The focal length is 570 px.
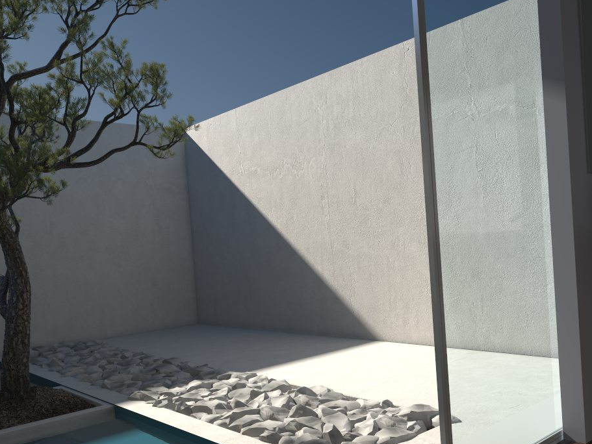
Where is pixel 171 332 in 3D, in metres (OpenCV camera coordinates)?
(-1.59, 1.42, 7.28)

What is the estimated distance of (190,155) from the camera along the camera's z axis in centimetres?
807

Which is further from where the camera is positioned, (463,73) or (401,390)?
(401,390)

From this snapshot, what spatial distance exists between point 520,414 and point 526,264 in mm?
638

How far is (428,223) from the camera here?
80.2 inches

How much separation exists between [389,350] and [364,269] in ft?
3.13

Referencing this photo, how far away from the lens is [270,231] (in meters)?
6.80

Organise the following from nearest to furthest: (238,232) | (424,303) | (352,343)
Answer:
1. (424,303)
2. (352,343)
3. (238,232)

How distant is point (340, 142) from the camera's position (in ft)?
19.4

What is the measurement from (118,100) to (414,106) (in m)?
2.76

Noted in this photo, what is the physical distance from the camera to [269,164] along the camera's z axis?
6.79 m

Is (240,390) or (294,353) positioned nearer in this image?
(240,390)

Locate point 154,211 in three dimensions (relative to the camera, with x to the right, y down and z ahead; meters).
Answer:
(-1.91, -0.13, 7.79)

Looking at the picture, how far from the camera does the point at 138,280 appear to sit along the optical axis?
24.8 ft

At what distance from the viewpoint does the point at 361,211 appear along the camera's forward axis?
5.73 meters

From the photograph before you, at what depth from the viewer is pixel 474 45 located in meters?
2.32

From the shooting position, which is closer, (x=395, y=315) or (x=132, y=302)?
(x=395, y=315)

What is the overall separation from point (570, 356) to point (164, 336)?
532 cm

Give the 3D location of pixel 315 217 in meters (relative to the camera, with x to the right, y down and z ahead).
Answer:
(0.21, -0.04, 6.22)

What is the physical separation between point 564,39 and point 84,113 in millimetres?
2480

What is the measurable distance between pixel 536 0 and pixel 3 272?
6023 millimetres

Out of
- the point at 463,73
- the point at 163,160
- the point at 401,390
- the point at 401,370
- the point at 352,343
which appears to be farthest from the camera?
the point at 163,160

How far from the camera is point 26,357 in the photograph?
12.4 feet
